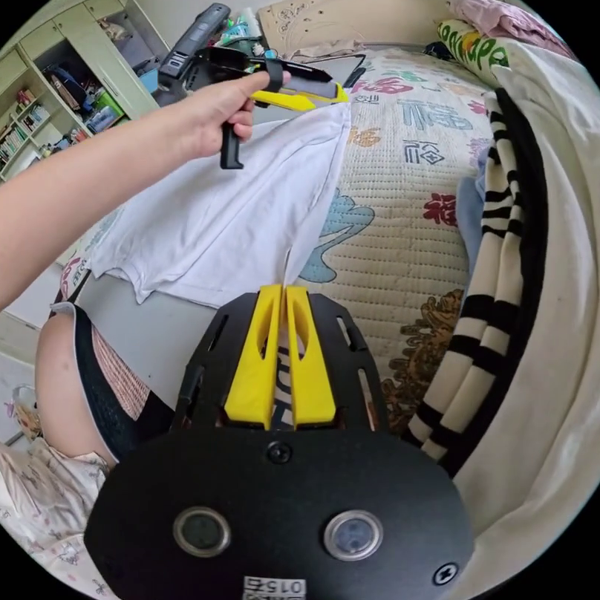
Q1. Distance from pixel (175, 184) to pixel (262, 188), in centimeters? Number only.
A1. 23.0

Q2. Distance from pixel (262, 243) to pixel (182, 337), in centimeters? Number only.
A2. 13.3

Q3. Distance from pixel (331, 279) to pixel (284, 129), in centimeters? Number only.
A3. 26.8

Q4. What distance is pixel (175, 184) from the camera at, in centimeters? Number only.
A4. 33.3

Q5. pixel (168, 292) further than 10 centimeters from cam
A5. Yes.

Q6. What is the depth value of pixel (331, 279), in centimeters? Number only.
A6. 19.5

